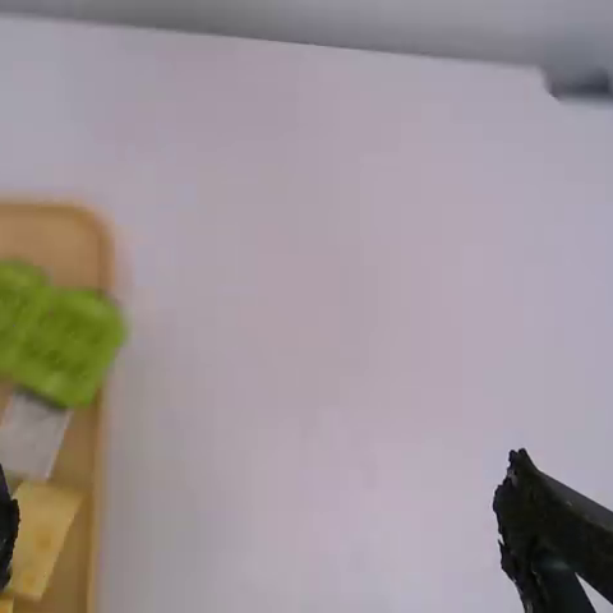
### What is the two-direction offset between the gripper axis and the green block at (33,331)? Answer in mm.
Left: 111 mm / down: 49 mm.

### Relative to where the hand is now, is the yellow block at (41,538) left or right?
Left.

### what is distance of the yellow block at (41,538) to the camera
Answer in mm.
237 mm.

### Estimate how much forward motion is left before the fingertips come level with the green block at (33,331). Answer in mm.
155 mm.

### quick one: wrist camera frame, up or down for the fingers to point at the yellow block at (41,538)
Down.

